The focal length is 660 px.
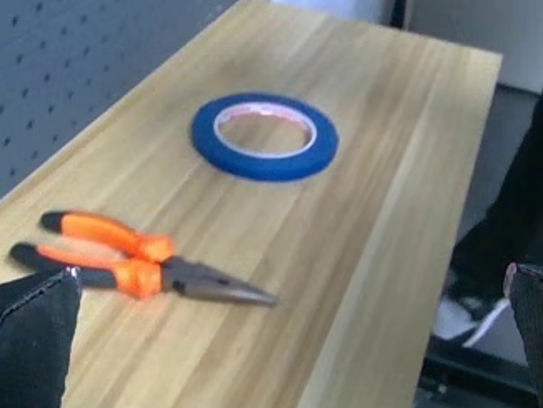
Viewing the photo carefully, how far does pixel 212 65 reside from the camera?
0.607m

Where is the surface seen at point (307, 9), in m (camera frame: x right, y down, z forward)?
(0.038, -0.212, 0.726)

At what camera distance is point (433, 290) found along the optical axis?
0.408 metres

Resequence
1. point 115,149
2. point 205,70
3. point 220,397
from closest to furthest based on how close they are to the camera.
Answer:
1. point 220,397
2. point 115,149
3. point 205,70

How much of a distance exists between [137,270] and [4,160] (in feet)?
0.423

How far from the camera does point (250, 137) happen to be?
51.9 cm

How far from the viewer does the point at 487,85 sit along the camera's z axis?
0.636 m

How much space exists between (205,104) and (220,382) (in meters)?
0.280

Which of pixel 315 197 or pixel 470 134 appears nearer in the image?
pixel 315 197

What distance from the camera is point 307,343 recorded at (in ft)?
1.192

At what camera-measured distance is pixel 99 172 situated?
1.525 ft

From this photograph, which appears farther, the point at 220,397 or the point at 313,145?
the point at 313,145

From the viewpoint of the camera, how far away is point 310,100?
0.572 meters

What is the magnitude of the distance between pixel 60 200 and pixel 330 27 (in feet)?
1.235

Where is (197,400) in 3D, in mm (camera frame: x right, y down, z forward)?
(-38, 100, 327)

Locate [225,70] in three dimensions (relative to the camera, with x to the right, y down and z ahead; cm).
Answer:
(-4.2, -12.1, 60.1)

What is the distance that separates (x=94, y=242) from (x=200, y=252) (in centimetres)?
6.7

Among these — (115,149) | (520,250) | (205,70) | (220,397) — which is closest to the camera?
(220,397)

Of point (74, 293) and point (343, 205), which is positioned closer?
point (74, 293)

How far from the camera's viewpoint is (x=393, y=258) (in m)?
0.426

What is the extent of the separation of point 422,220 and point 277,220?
0.101 m

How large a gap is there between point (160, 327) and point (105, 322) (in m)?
0.031

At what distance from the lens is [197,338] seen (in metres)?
0.358
